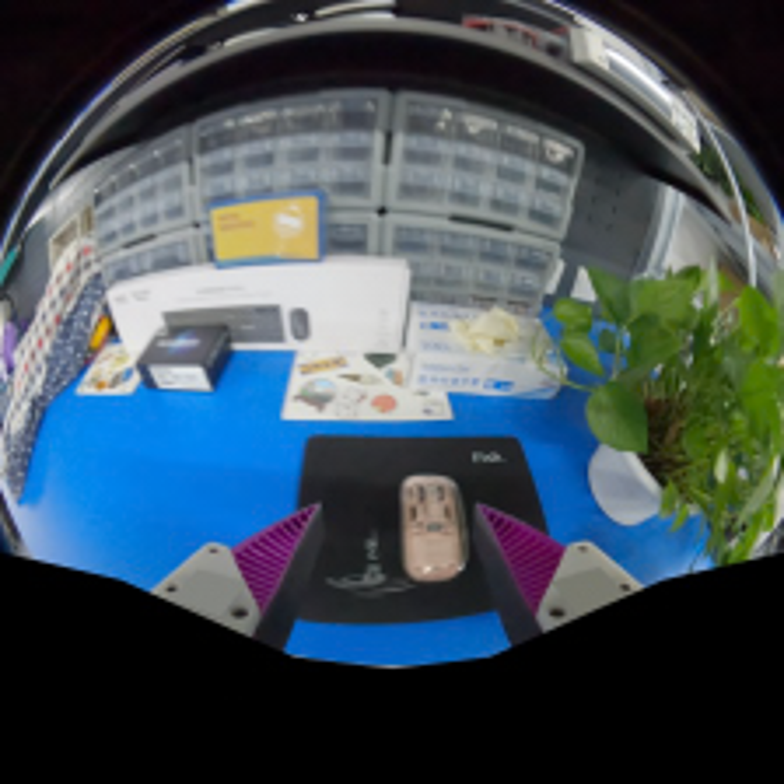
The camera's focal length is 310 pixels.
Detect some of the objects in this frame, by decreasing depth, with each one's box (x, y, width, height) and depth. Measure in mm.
- clear plastic drawer cabinet: [382, 214, 178, 101]; 428 mm
- sticker sheet: [284, 354, 168, 66]; 404 mm
- white keyboard box: [108, 256, 302, 101]; 397 mm
- small black box: [136, 326, 95, 66]; 350 mm
- yellow and blue box: [210, 189, 116, 77]; 316 mm
- clear plastic drawer cabinet: [388, 91, 196, 147]; 310 mm
- pink computer mouse: [399, 476, 70, 105]; 239 mm
- black mouse pad: [298, 438, 248, 185]; 237 mm

